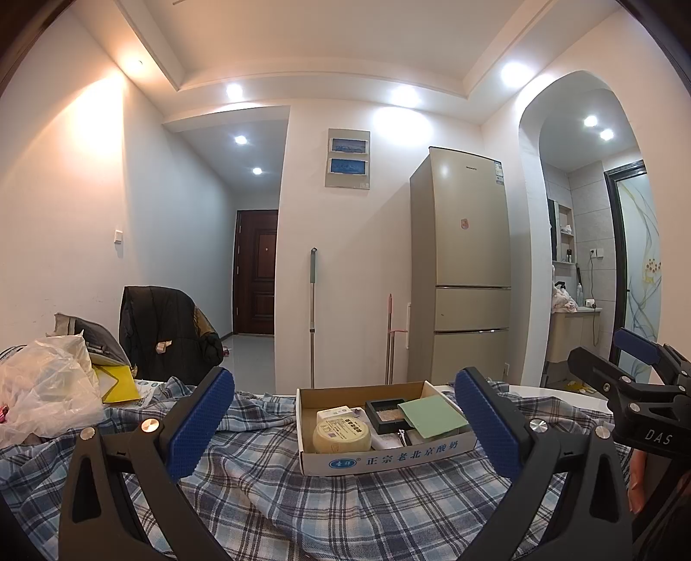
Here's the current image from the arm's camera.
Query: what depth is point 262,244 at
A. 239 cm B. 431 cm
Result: B
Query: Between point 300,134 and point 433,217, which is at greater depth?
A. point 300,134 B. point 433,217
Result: A
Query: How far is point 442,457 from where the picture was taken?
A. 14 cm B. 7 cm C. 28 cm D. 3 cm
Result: C
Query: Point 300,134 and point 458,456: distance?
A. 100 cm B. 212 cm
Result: B
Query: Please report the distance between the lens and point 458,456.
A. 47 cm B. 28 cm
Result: B
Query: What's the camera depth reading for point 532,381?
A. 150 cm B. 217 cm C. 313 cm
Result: A
